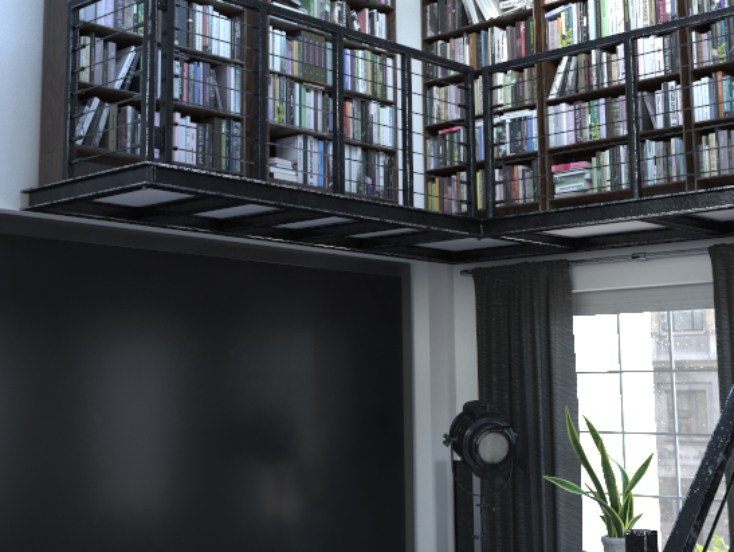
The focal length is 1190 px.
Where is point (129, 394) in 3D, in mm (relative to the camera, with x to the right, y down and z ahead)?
(-1178, 586, 5866)

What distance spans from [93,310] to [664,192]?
316 centimetres

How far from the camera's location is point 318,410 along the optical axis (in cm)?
684

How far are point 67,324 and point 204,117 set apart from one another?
4.12 ft

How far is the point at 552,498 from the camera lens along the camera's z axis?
22.7ft

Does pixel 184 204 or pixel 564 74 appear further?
pixel 564 74

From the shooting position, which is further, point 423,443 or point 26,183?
point 423,443

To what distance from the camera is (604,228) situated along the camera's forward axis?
665 centimetres

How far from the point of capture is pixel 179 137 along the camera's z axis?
5720 mm

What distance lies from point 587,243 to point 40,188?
3.23 meters

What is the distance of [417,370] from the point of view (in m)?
7.48

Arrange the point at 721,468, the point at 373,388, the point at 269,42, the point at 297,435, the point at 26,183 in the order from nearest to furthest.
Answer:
the point at 721,468, the point at 26,183, the point at 269,42, the point at 297,435, the point at 373,388

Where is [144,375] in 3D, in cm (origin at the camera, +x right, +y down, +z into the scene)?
(-112, 50, 594)

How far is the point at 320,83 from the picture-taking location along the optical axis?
6457mm

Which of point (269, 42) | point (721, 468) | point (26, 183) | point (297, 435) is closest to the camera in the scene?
point (721, 468)

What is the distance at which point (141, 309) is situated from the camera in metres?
5.96

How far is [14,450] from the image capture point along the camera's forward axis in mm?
5368

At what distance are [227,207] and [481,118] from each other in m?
2.39

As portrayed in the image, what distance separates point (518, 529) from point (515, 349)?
40.7 inches

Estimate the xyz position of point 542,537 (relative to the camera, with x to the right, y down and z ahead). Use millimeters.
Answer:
(993, 1486, 6982)

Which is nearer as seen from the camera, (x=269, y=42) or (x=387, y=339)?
(x=269, y=42)

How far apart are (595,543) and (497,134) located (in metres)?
2.43

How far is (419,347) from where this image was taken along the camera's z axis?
7488 mm
